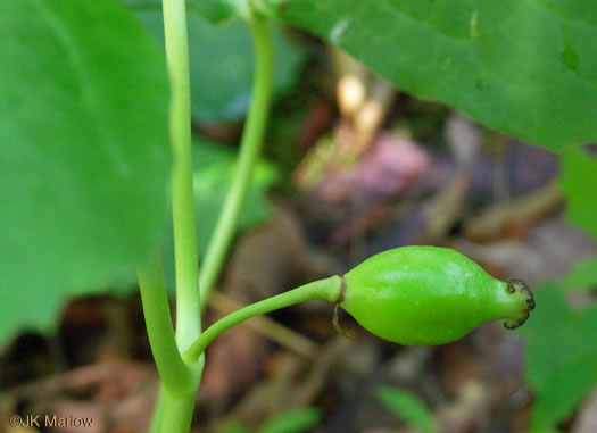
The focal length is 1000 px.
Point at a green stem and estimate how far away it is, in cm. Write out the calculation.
Position in the image: (245, 157)
Endpoints: (204, 307), (267, 23)
Size in pixels = sqrt((267 - 204)**2 + (307 - 23)**2) = 291 px
Real size ~ 5.9 cm
Distance = focal length * real size / size in pixels = 1000 * 5.9 / 291 = 20.3 cm
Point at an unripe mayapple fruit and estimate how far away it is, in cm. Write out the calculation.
Position in the image: (429, 297)
Endpoints: (345, 292), (533, 301)
Size in pixels = sqrt((533 - 345)**2 + (301 - 292)**2) = 188 px
Real size ~ 2.8 cm
Distance = focal length * real size / size in pixels = 1000 * 2.8 / 188 = 14.9 cm
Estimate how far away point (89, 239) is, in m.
0.13
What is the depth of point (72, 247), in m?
0.13
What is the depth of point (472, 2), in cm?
17.1
